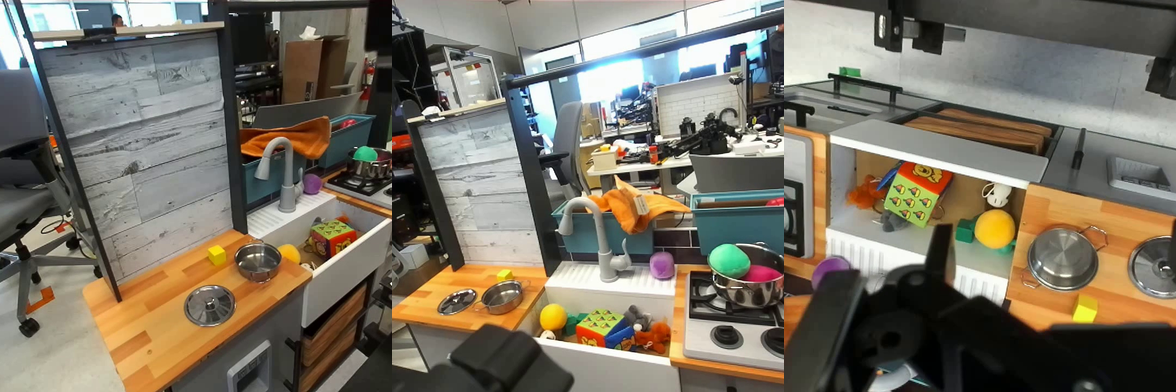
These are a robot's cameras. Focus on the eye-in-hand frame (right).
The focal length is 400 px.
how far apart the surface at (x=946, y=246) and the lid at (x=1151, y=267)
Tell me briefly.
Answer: That's roughly 50.2cm.
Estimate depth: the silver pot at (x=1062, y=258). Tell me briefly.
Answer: It's about 58.6cm away.
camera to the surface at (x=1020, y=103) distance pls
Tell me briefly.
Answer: It's 113.8cm away.
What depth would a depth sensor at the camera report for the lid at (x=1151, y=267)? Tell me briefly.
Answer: I'd say 55.7cm.
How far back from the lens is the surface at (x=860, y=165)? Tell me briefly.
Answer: 76.4cm.
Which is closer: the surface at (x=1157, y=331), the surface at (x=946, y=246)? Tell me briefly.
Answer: The surface at (x=1157, y=331) is nearer the lens.
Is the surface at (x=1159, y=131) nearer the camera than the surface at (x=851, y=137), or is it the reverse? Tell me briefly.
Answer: The surface at (x=851, y=137), I think.
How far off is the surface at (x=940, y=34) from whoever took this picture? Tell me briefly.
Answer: Maybe 48.5cm.
